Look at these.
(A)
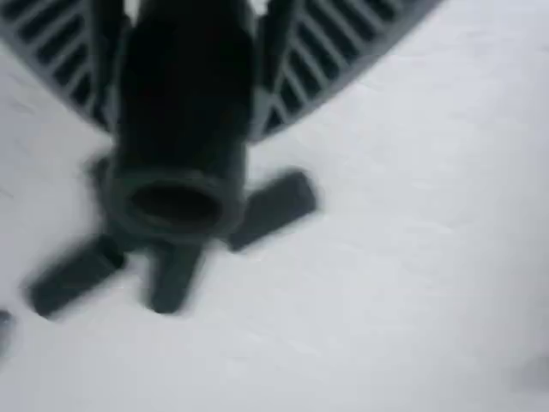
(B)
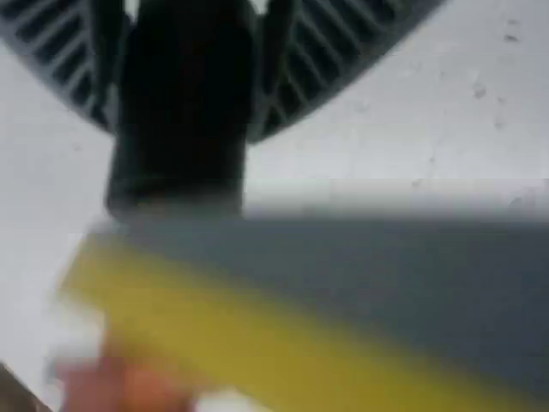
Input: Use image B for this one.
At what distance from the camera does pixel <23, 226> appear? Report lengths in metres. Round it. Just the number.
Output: 0.28
